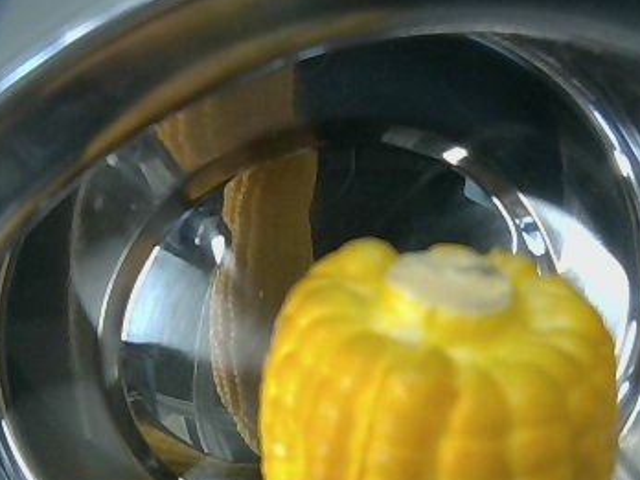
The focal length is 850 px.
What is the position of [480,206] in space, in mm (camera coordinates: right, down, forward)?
(44, -9, 235)

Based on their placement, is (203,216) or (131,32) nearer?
(131,32)

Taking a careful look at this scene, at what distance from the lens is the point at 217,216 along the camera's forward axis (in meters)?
0.21

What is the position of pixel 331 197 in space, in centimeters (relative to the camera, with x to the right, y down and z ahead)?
(0.3, -1.1, 21.8)

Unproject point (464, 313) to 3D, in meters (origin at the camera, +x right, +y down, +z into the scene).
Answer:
(0.019, 0.010, 0.109)

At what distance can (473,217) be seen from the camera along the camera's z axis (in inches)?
9.28

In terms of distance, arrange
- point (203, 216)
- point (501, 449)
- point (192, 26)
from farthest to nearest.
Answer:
point (203, 216) → point (192, 26) → point (501, 449)

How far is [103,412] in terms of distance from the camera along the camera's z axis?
22.1 centimetres

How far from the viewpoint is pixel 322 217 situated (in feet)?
0.72

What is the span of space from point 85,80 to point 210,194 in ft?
0.28

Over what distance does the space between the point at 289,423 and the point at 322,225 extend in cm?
11.2

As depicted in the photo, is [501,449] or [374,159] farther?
[374,159]

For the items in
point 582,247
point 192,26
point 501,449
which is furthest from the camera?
point 582,247

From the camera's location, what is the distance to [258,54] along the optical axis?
131 millimetres

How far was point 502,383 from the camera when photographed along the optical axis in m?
0.10

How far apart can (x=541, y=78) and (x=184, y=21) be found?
0.390 feet

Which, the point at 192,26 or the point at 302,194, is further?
the point at 302,194

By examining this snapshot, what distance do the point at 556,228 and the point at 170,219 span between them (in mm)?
107

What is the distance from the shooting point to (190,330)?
0.722 ft

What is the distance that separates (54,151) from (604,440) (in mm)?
88

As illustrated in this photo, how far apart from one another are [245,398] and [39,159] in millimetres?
112

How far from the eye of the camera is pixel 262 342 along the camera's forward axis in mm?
224

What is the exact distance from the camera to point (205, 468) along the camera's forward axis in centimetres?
23.5
